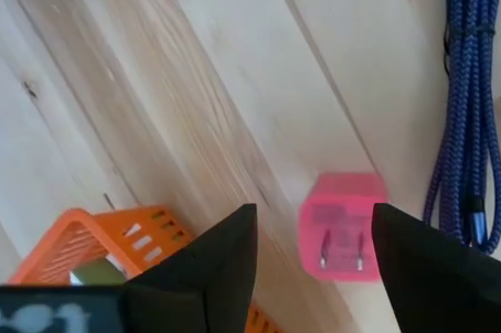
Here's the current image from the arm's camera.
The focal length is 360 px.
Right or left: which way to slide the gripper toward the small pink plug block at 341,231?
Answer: right
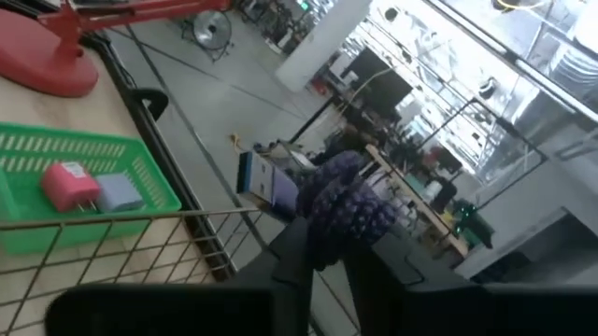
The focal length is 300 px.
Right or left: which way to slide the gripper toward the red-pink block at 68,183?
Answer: left
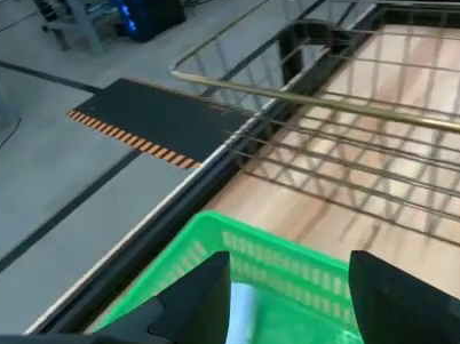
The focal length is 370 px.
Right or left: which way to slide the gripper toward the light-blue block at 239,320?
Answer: left
